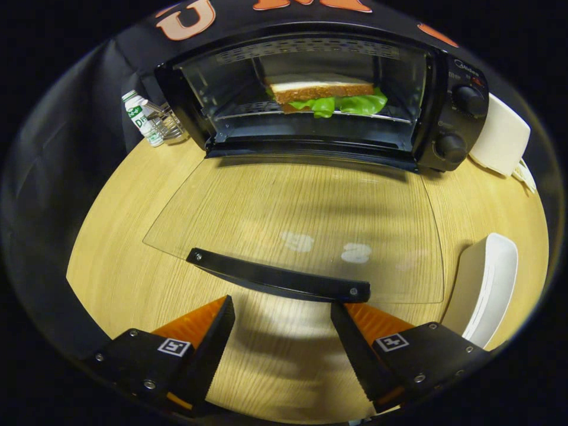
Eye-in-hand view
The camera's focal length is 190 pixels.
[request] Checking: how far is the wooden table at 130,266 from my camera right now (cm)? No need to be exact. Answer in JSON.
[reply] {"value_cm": 19}
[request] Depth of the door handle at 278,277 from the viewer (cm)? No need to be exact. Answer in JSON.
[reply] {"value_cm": 13}
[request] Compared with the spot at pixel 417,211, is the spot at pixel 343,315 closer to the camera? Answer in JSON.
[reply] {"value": true}
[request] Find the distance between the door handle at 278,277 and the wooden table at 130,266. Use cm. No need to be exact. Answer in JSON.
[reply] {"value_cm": 22}
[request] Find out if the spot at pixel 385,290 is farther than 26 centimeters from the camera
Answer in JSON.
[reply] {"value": false}
